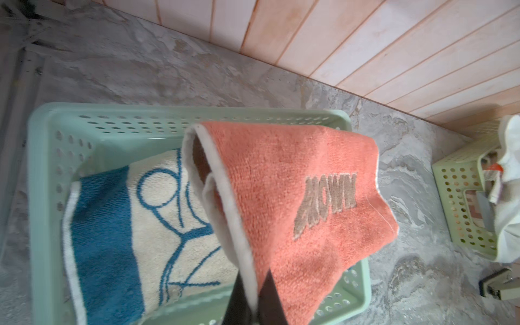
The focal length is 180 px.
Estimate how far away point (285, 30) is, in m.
0.254
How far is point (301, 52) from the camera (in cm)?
29.2
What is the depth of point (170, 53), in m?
0.263
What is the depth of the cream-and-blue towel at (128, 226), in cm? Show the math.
Physical size ~ 15.4 cm
Edges: (106, 171), (160, 305)
Apparent size = sqrt((160 - 106)**2 + (305 - 171)**2) = 144 px
Distance from the camera = focal length * physical size / apparent size = 180 * 15.4 / 144 = 19.2 cm
